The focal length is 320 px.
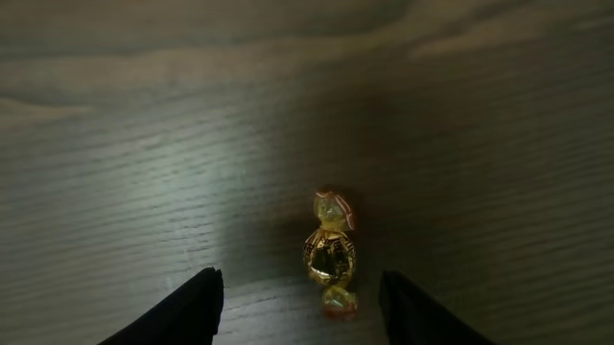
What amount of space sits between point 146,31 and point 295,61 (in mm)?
63

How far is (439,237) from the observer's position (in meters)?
0.141

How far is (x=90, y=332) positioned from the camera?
0.135 meters

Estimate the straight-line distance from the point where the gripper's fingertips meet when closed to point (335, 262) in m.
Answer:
0.030

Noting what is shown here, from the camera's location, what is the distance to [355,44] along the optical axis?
0.134m

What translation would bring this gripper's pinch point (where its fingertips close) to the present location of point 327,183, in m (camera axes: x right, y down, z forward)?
(0.009, -0.027, 0.038)

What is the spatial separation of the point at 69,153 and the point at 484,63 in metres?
0.183

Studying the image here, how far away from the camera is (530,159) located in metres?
0.142

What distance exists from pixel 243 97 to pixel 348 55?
0.159ft

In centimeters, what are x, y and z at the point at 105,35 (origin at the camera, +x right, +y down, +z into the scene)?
(-8.2, -5.8, 12.8)

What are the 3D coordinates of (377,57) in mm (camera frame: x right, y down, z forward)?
(31, -51, 135)

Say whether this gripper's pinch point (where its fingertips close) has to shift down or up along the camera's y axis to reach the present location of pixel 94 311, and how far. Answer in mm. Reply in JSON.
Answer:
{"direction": "down", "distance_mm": 29}

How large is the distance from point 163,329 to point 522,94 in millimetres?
162

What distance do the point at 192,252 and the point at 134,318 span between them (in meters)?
0.039

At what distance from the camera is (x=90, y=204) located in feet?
0.433

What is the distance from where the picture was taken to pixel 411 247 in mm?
141

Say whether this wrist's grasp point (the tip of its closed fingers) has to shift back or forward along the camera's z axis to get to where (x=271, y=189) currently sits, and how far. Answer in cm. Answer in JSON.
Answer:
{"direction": "forward", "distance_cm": 3.6}

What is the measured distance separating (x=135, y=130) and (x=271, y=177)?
0.060 m

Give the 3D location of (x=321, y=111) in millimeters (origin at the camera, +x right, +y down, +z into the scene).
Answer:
(7, -27, 135)

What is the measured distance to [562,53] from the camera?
0.140 metres

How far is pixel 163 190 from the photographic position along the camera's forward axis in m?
0.133

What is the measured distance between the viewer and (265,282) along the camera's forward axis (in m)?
0.138
